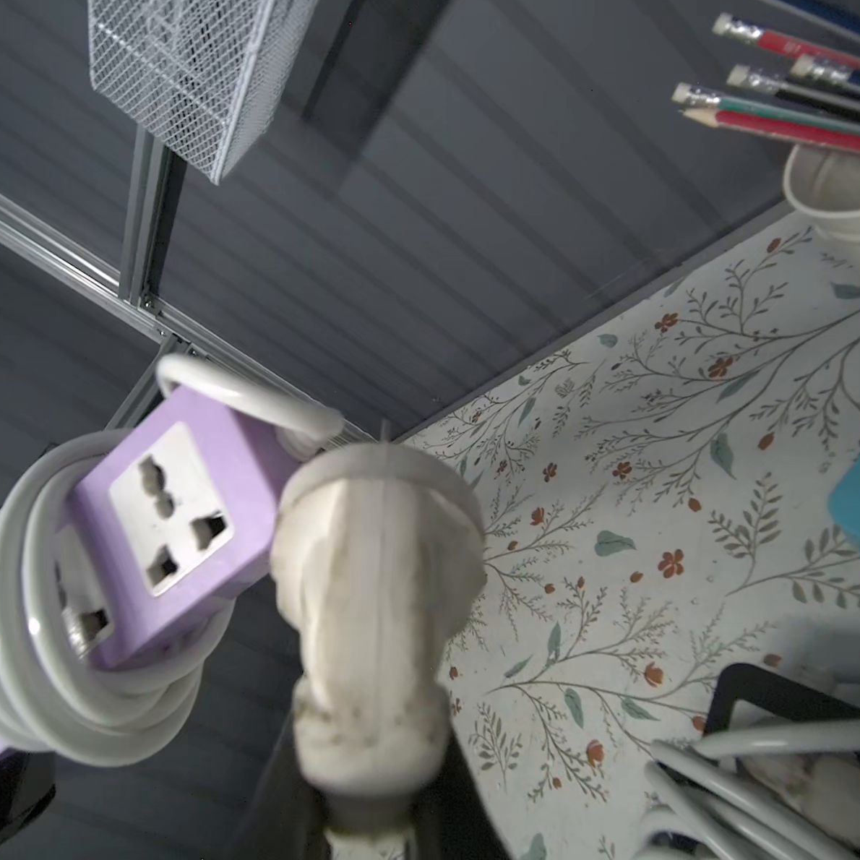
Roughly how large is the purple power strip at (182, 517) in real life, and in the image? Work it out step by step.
Actual size ≈ 6.6 cm
Opposite edges: (104, 594), (274, 429)
Apparent size = √((274 − 104)² + (594 − 429)²) = 237 px
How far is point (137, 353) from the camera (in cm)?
75.6
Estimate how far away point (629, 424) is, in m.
0.371
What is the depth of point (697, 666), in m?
0.250
